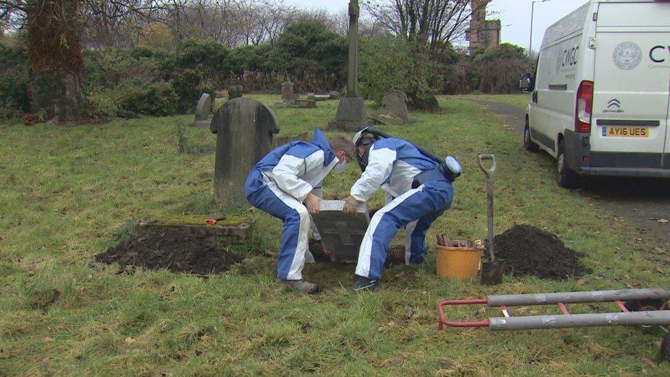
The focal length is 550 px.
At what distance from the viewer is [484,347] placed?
11.5 ft

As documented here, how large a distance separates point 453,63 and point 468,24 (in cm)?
1057

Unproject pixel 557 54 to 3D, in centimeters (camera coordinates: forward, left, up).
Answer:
(870, -351, 211)

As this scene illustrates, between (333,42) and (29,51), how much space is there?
847 inches

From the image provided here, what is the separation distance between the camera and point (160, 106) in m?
17.2

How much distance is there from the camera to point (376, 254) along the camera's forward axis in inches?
174

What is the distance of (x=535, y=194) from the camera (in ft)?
25.6

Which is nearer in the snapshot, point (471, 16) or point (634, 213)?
point (634, 213)

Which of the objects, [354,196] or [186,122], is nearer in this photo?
[354,196]

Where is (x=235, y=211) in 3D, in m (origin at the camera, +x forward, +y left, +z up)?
(6.72, 1.22, -0.28)

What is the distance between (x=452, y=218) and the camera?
264 inches

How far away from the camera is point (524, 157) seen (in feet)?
35.1

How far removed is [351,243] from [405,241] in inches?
26.9

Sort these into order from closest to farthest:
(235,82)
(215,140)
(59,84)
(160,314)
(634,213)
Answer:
(160,314) → (634,213) → (215,140) → (59,84) → (235,82)

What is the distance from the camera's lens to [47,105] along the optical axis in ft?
47.9

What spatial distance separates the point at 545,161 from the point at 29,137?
1075cm

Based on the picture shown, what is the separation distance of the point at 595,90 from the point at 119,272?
6.04 m

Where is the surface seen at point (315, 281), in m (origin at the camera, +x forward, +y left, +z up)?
(4.91, 0.17, -0.82)

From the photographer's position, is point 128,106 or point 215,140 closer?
point 215,140

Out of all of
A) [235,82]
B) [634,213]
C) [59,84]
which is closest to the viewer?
[634,213]

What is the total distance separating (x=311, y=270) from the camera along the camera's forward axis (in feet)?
16.9

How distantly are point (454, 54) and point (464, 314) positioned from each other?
112ft

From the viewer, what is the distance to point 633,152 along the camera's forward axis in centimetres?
714
